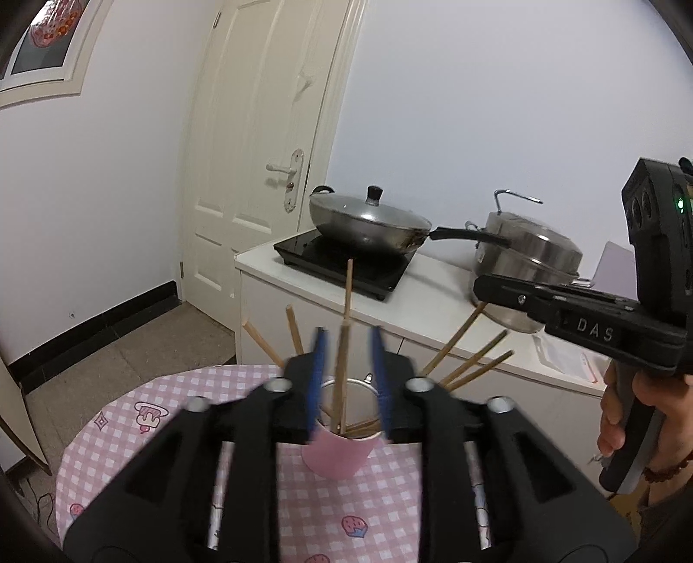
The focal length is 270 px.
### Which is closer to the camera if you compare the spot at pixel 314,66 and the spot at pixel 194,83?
Measured from the camera, the closer of the spot at pixel 314,66 and the spot at pixel 194,83 is the spot at pixel 314,66.

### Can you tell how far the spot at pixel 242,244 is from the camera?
The spot at pixel 242,244 is at a depth of 120 cm.

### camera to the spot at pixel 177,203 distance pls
The distance between the lens and the spot at pixel 177,203 is 132 cm.

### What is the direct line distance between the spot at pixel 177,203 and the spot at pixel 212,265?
The vector from the spot at pixel 177,203 to the spot at pixel 212,265 has a length of 45 cm.

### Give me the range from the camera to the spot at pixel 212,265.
Relative to the camera, the spot at pixel 212,265 sits at a depth of 133 cm.

